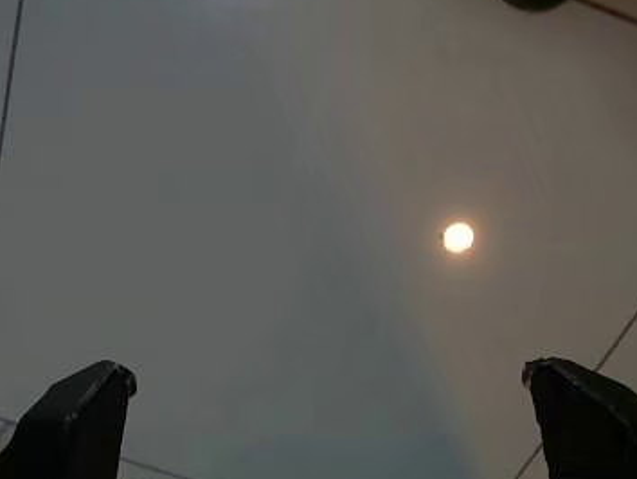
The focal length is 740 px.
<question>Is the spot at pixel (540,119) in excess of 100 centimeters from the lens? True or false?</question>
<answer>false</answer>
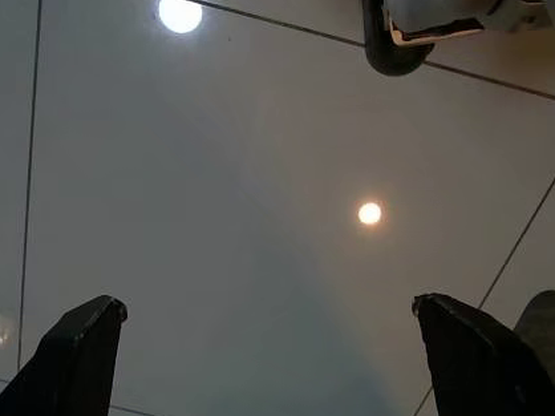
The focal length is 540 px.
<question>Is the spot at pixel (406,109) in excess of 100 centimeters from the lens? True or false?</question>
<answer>false</answer>
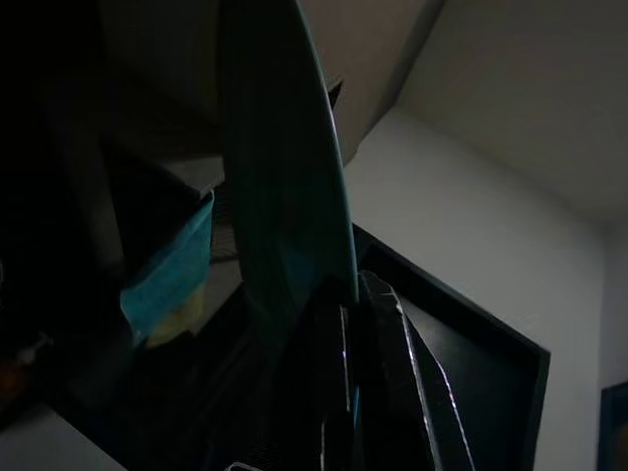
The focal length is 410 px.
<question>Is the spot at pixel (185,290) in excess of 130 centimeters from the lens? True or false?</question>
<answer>false</answer>
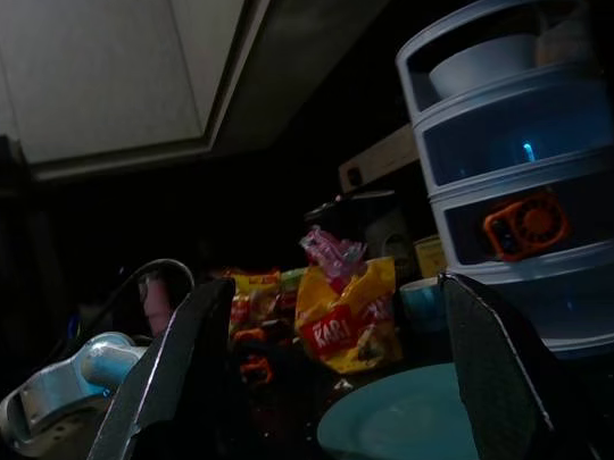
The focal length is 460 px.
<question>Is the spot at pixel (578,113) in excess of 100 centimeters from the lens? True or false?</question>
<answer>false</answer>
